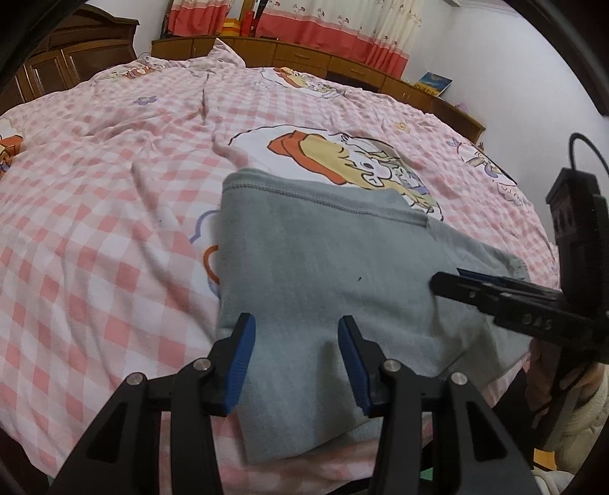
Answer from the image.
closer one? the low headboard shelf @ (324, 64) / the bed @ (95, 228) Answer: The bed
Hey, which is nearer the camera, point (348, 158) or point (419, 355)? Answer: Point (419, 355)
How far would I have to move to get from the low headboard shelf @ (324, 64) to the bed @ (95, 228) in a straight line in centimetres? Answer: 238.9 centimetres
